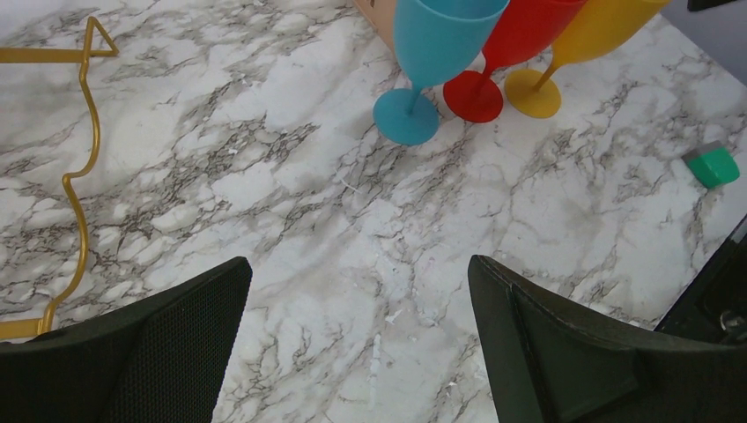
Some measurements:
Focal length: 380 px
Operator: To slide the blue cup seen at 442,26 until it touches the yellow goblet seen at 610,19, which way, left or right, must the blue cup seen at 442,26 be pushed as seen in the image?
Robot: Right.
Operator: Which way does the gold rack seen at 26,328 travel if it's shoved inward, toward the photo's middle, left or right?
Robot: Right.
Operator: If the gripper moved a little to the right in this view, would it get closer to the blue cup seen at 442,26?
Robot: Yes.
